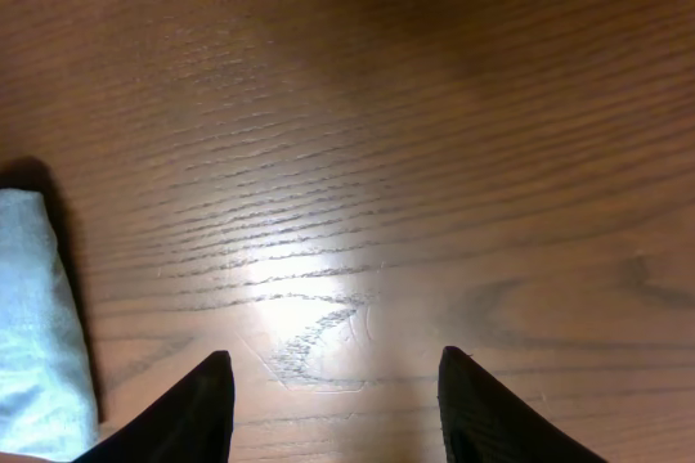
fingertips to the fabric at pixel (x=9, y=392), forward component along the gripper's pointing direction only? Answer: Roughly 9.9 cm.
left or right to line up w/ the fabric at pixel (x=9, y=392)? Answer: Easy: left.
